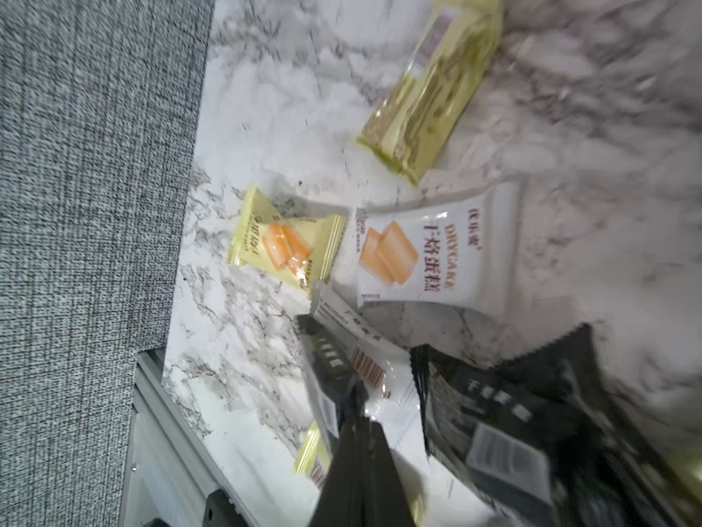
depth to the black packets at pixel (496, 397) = 10.3 cm
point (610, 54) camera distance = 10.7 cm
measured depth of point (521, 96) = 12.5 cm
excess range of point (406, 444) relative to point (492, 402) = 5.4 cm
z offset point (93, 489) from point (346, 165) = 22.9 cm
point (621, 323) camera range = 10.4 cm
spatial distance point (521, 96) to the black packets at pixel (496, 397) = 11.5 cm
